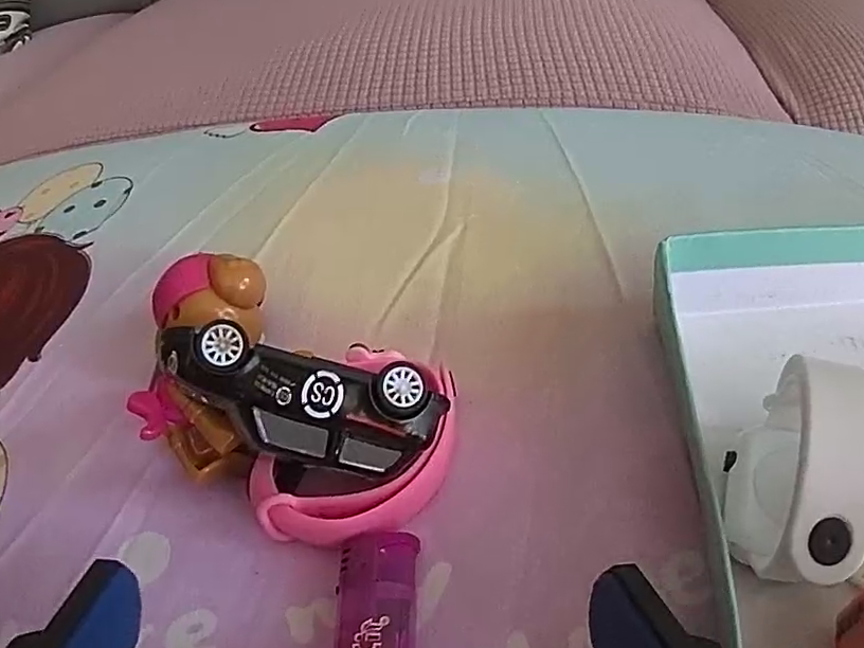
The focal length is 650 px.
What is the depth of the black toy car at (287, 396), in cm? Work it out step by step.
Actual span ~ 6.8 cm
Opposite edges: (162, 369), (437, 430)
Apparent span = sqrt((437 - 162)**2 + (430 - 369)**2) = 282 px
Distance from the camera = focal length * actual span / apparent span = 650 * 6.8 / 282 = 15.7 cm
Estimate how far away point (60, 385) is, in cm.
23.3
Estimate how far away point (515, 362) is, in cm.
19.5
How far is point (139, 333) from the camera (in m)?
0.24
